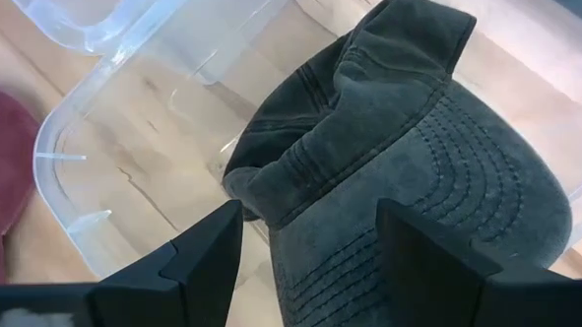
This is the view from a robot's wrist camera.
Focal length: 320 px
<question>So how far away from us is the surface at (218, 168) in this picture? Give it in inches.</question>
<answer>12</answer>
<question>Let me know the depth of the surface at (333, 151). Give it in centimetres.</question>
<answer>16</answer>
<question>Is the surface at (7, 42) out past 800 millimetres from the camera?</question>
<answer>nope</answer>
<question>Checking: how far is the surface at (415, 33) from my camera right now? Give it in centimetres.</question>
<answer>18</answer>
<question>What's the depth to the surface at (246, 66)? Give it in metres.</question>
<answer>0.30</answer>
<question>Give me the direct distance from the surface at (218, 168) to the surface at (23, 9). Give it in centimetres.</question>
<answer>29</answer>
